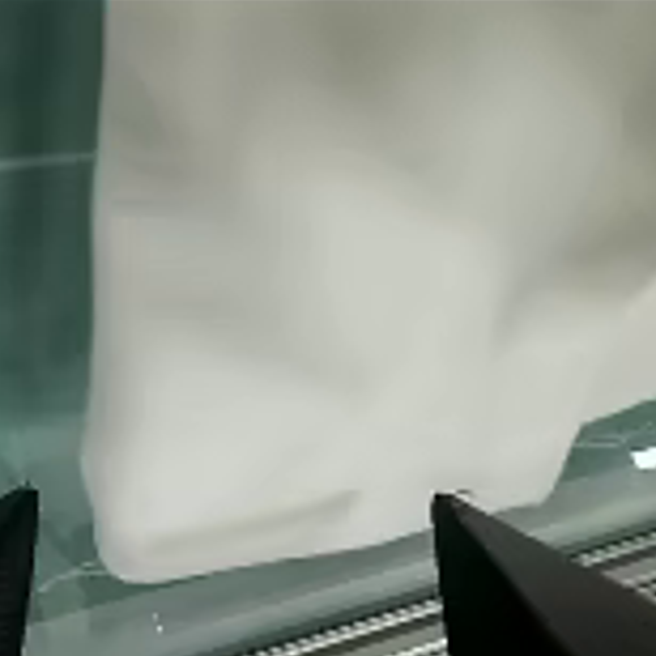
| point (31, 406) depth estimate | 17.6 centimeters |
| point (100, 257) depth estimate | 15.6 centimeters |
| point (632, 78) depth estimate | 18.0 centimeters |
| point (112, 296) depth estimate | 16.3 centimeters |
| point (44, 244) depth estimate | 15.0 centimeters |
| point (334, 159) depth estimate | 16.1 centimeters |
